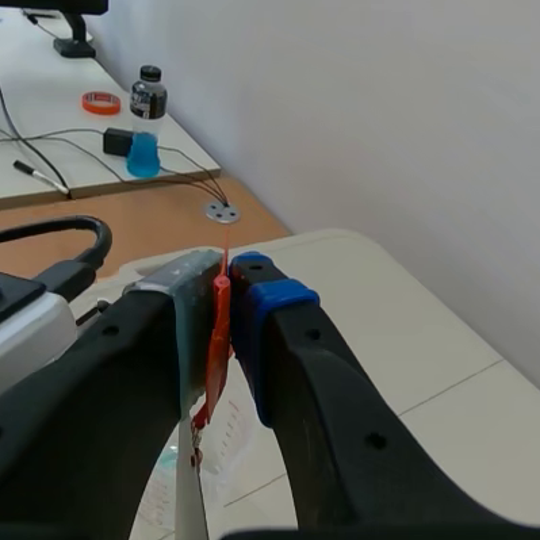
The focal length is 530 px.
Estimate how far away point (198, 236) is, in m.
1.03
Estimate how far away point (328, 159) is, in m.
0.97
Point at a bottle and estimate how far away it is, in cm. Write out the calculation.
Position in the image: (149, 98)
Endpoints: (143, 177), (151, 65)
Size in the image = √((151 - 143)² + (177 - 65)²) = 112 px
Actual size ≈ 23.5 cm
Depth = focal length · actual size / size in the image = 530 · 23.5 / 112 = 111.2 cm
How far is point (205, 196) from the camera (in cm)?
113.8
